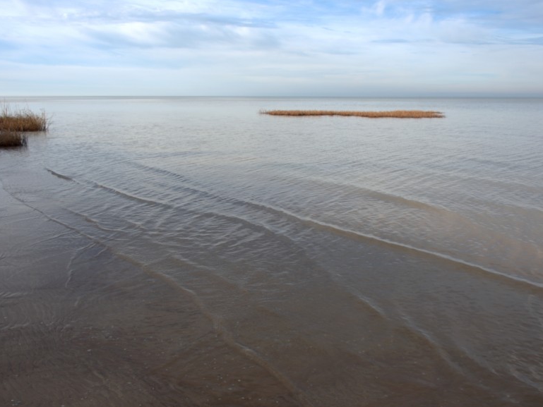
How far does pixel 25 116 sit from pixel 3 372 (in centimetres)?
3550

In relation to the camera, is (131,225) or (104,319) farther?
(131,225)

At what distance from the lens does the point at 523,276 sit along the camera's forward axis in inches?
282

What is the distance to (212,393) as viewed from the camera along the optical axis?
13.4 feet

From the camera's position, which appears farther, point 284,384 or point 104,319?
point 104,319

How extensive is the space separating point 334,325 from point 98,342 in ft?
9.33

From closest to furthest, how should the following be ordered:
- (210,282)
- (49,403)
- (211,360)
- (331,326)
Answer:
(49,403), (211,360), (331,326), (210,282)

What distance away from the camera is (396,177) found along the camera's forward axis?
15718 millimetres

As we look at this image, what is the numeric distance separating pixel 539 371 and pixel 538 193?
10.1m

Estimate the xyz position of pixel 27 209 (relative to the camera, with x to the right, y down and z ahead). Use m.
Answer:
(-6.08, 0.14, 10.49)

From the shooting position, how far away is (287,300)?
20.0 ft

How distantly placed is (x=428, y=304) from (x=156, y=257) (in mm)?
4505

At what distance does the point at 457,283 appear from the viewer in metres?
6.82

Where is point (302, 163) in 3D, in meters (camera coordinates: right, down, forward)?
(1.35, -1.72, 18.72)

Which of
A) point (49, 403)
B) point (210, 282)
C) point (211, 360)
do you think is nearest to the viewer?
point (49, 403)

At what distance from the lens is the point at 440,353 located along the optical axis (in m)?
4.94

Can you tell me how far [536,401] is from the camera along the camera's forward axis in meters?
4.23

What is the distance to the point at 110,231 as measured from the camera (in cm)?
899

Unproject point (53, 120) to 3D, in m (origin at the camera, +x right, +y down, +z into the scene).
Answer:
(-24.35, -9.21, 47.14)

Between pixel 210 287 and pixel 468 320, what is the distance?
3.58 metres

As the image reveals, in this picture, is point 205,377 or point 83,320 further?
point 83,320

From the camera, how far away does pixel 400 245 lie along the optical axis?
27.8 ft

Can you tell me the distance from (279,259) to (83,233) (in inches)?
166
